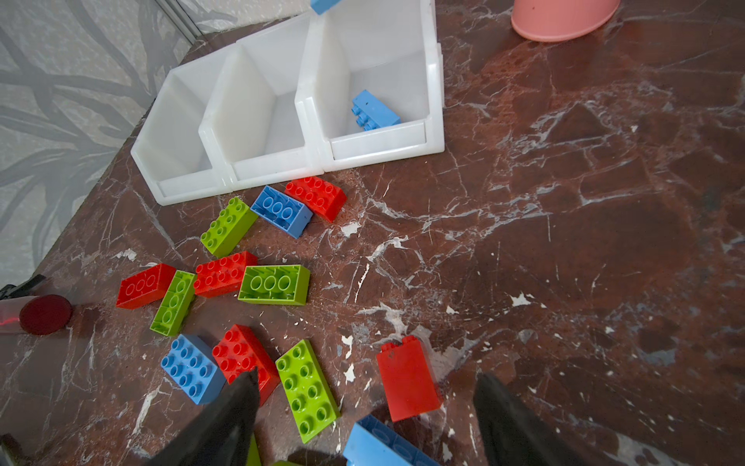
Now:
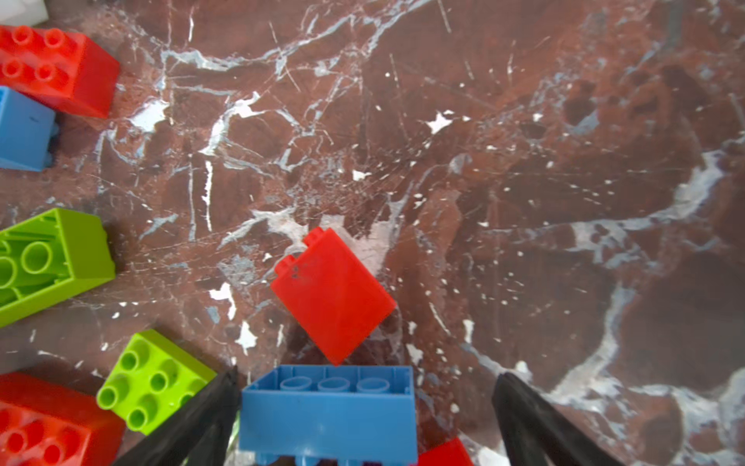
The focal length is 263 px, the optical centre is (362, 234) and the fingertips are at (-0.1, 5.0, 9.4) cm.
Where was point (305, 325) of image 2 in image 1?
[385, 389]
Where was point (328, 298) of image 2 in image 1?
[403, 380]
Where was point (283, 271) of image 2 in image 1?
[385, 350]
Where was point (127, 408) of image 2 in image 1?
[285, 376]
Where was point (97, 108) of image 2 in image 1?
[330, 218]
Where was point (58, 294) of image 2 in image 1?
[282, 302]
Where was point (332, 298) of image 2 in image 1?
[405, 381]
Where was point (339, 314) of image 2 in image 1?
[406, 394]
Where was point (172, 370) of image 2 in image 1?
[310, 369]
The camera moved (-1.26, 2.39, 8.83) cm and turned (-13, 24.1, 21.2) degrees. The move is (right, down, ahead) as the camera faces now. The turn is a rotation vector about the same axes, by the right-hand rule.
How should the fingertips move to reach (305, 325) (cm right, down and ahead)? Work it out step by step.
Same point in image 1: (385, 389)
Lens distortion: small, but non-square pixels can throw off triangulation
Estimated depth ≈ 9.9 cm
Right of the camera ≈ -2.2 cm
Down from the camera ≈ 3.2 cm
Offset = (right, down, depth) - fingertips = (-2.2, 3.2, 9.9) - (-0.1, 5.0, 9.4) = (-2.1, -1.8, 0.5) cm
Between the fingers? maybe
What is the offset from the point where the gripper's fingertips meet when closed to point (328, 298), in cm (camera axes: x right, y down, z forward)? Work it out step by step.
Same point in image 1: (403, 380)
Lens distortion: small
Corrected for the turn = (403, 380) rotated by (13, -24.1, -21.2) degrees = (329, 307)
Parallax in y = 307 - 298 = 9 px, too small to triangulate
Estimated depth ≈ 10.0 cm
Right of the camera = (x - centre x) × depth / focal length = (328 - 362) × 10.0 / 263 = -1.3 cm
Down from the camera = (y - centre y) × depth / focal length = (298 - 234) × 10.0 / 263 = 2.4 cm
Offset = (right, down, depth) - fingertips = (-1.3, 2.4, 10.0) - (-0.1, 5.0, 9.4) = (-1.2, -2.6, 0.6) cm
Between the fingers? no
